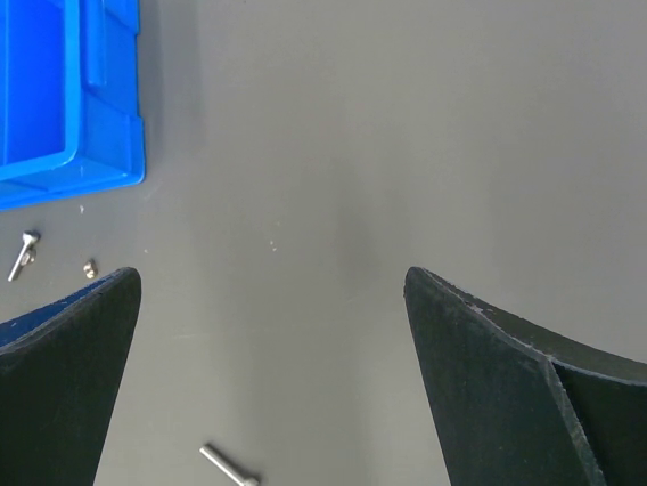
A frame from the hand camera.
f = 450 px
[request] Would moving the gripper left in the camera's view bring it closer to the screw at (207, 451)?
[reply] yes
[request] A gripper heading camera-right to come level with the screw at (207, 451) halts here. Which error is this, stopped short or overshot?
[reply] overshot
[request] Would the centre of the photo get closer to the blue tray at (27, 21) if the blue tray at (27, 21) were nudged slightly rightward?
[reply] yes
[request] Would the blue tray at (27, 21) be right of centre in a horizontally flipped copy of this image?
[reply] yes
